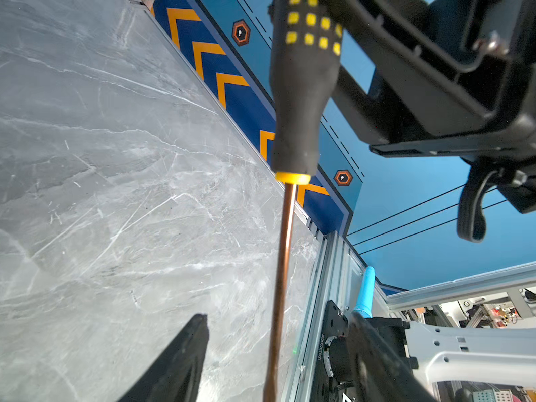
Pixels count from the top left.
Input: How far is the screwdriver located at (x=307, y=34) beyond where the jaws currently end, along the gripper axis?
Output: 26 millimetres.
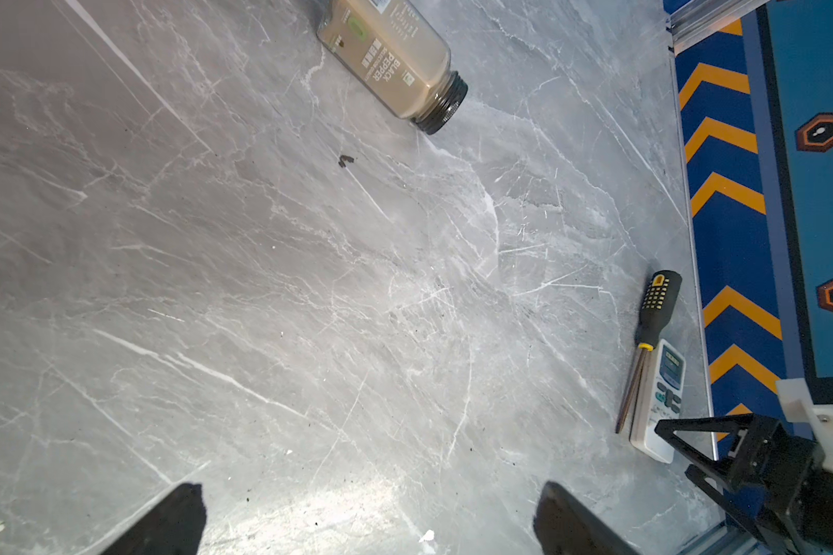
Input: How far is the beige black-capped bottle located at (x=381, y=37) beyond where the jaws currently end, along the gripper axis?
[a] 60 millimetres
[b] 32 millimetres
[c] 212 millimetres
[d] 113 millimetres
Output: c
